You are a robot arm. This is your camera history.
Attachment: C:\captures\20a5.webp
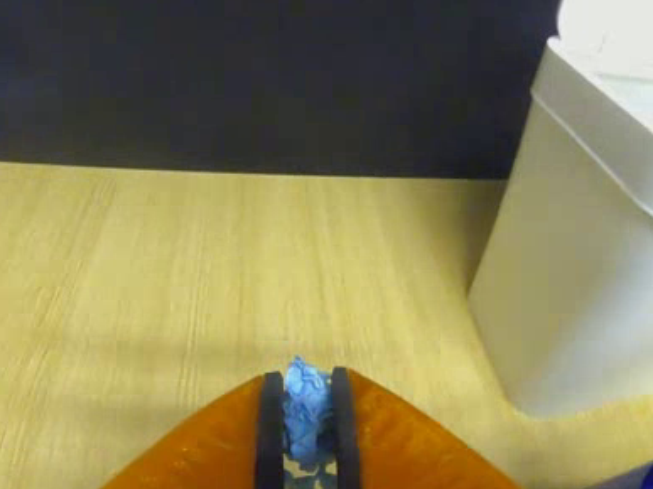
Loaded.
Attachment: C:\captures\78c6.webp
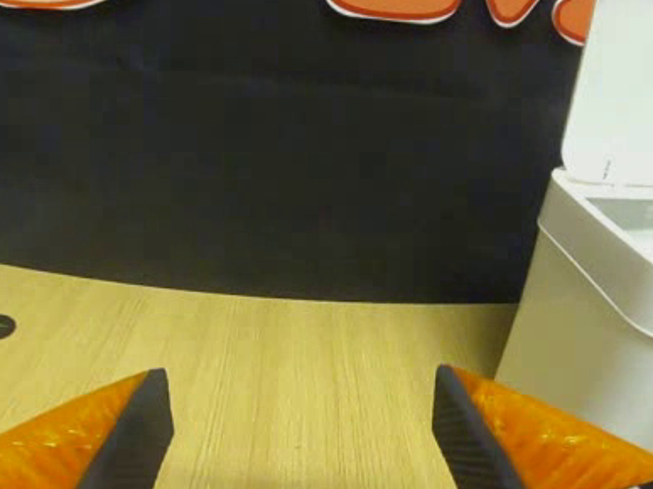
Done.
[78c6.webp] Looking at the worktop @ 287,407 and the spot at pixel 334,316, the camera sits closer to the worktop @ 287,407.
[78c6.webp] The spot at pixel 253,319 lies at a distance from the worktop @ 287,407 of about thirteen centimetres.
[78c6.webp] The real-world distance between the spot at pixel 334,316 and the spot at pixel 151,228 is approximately twenty-two centimetres.
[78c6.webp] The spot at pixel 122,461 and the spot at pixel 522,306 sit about thirty-seven centimetres from each other.
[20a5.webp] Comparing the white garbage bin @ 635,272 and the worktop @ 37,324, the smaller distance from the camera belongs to the white garbage bin.
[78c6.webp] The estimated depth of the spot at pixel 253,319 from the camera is fifty-eight centimetres.
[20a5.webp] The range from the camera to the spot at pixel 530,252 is thirty-nine centimetres.
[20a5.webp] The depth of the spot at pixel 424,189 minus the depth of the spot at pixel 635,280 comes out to thirty-two centimetres.
